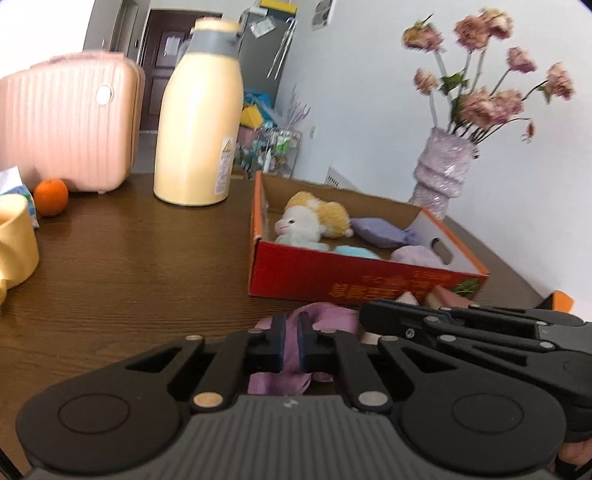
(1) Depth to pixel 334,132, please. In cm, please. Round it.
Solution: 158 cm from the camera.
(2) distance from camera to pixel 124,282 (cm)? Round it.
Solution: Approximately 26 cm.
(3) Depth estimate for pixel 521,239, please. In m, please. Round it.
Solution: Roughly 0.56 m from the viewpoint.
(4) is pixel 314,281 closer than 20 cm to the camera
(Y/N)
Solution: N
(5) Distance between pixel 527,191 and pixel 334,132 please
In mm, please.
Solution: Approximately 1213 mm.
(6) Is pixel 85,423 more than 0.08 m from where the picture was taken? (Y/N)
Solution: N
